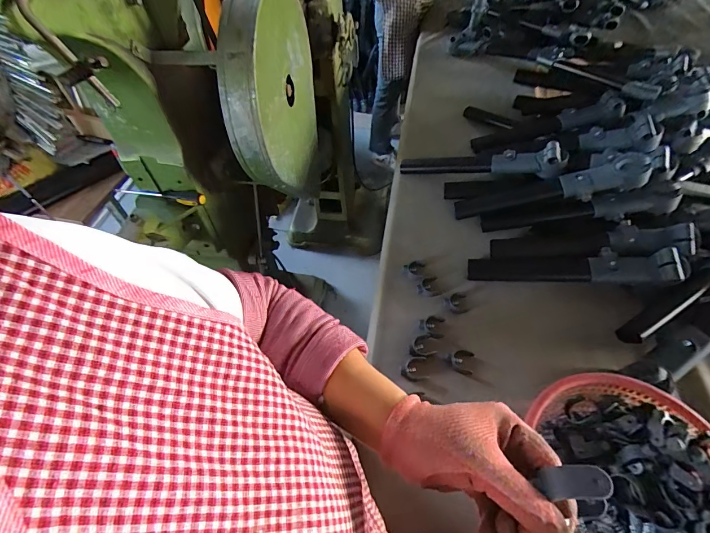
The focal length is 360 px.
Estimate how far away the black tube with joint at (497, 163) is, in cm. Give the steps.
Edge pixels: (401, 173), (566, 152)
True size across the line of sight ~ 41.7 cm
Size in pixels = sqrt((566 - 401)**2 + (173 - 152)**2) = 166 px
Depth = focal length * true size / size in pixels = 360 * 41.7 / 166 = 90.4 cm
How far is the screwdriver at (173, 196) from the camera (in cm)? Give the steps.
Edge pixels: (118, 192), (206, 200)
True size across the line of sight ~ 21.0 cm
Size in pixels = sqrt((206 - 118)**2 + (200 - 192)**2) = 88 px
Depth = focal length * true size / size in pixels = 360 * 21.0 / 88 = 85.9 cm
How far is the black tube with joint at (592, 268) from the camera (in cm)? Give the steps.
Edge pixels: (467, 265), (689, 265)
True size across the line of sight ~ 45.6 cm
Size in pixels = 689 - 467 = 222 px
Depth = focal length * true size / size in pixels = 360 * 45.6 / 222 = 73.9 cm
